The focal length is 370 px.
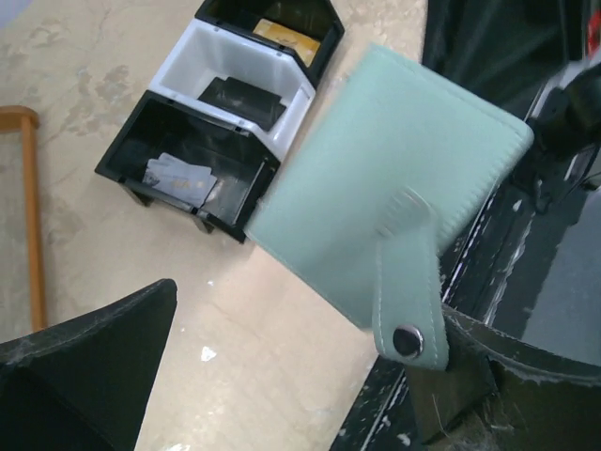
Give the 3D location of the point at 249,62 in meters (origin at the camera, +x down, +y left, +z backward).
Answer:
(-0.228, 0.077, -0.500)

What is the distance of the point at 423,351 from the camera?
0.098 meters

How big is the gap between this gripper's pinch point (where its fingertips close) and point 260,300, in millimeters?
323

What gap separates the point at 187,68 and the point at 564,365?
0.532 metres

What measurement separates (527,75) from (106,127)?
1.677 feet

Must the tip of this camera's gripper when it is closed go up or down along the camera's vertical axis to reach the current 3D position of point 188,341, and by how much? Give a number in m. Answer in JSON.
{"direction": "down", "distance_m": 0.111}

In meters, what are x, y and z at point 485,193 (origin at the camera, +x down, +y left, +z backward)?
(-0.013, -0.067, -0.135)

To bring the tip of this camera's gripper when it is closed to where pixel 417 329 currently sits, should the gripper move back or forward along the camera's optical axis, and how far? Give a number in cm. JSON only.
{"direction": "back", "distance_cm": 4.8}

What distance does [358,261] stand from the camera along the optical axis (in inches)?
6.51

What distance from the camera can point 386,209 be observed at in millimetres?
156

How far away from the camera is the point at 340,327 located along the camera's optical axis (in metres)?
0.460

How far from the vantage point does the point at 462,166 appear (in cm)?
14.0

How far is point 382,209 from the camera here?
157 millimetres

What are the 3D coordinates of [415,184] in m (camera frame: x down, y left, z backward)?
(-0.018, -0.045, -0.150)

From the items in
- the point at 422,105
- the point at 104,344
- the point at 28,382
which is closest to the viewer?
the point at 28,382

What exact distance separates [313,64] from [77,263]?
407mm

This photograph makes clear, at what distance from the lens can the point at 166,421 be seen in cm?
41.4

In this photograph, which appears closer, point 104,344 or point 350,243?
point 104,344

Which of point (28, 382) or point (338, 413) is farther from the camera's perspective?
point (338, 413)

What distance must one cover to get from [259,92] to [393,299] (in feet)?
1.611

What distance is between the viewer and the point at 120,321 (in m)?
0.102

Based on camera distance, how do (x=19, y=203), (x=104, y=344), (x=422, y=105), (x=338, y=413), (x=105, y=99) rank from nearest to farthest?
(x=104, y=344)
(x=422, y=105)
(x=338, y=413)
(x=19, y=203)
(x=105, y=99)

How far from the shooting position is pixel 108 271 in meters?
0.454

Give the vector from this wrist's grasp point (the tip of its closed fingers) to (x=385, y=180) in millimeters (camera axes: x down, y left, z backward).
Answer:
(-45, -42, -7)

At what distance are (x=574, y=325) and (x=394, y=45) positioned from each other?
48.8 cm

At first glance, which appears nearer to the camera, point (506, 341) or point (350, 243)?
point (506, 341)
